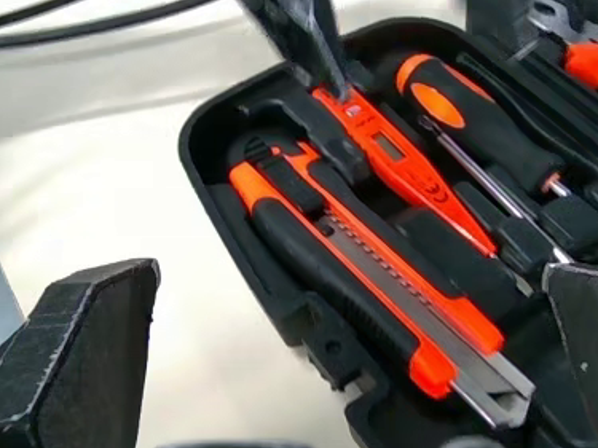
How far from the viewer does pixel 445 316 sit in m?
0.197

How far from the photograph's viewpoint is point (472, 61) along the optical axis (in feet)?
0.908

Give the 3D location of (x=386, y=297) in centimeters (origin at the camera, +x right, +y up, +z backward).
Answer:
(2.9, -2.4, -20.5)

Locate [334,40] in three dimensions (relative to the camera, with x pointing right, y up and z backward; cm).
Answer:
(0.9, 4.7, -16.6)

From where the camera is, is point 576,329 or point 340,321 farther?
point 340,321

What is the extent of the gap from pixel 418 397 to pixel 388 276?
42 mm

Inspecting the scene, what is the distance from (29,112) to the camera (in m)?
0.305

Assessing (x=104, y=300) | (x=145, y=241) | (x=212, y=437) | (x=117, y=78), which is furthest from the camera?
(x=117, y=78)

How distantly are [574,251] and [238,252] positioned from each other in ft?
0.383

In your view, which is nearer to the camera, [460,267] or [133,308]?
[133,308]

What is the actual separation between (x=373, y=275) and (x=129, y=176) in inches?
4.86

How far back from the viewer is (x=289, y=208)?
229mm

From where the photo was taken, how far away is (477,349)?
18.9 cm

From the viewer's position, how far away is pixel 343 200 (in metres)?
0.233

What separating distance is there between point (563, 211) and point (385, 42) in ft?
0.375

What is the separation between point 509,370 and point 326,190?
3.66 inches

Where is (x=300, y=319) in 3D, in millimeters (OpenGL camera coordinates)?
(1, -32, -208)

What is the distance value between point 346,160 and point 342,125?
20 mm

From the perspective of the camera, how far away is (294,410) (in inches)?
8.15

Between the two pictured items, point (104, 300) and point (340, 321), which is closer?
point (104, 300)

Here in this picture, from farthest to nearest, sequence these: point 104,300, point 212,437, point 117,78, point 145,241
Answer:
point 117,78 → point 145,241 → point 212,437 → point 104,300

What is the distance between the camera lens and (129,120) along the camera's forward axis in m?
0.298

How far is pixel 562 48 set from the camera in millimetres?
277
